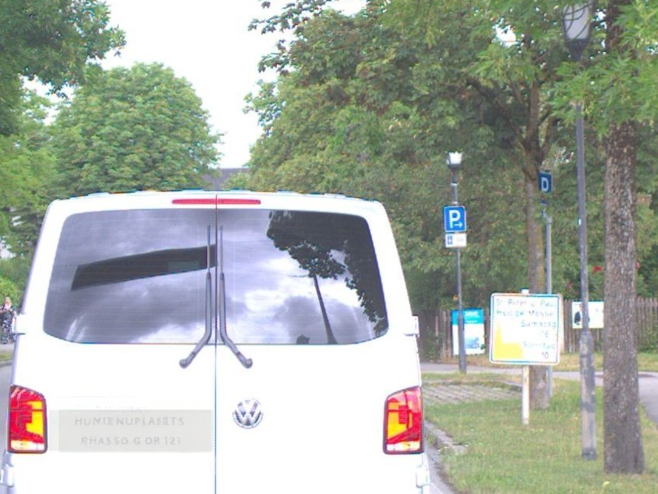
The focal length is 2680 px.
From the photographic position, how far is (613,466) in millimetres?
22506

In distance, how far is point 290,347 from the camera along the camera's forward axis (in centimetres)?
1088

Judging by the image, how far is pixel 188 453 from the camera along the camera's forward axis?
1094 centimetres

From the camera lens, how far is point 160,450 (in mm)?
10896

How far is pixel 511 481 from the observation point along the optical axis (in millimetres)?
20794

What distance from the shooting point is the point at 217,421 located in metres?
10.9
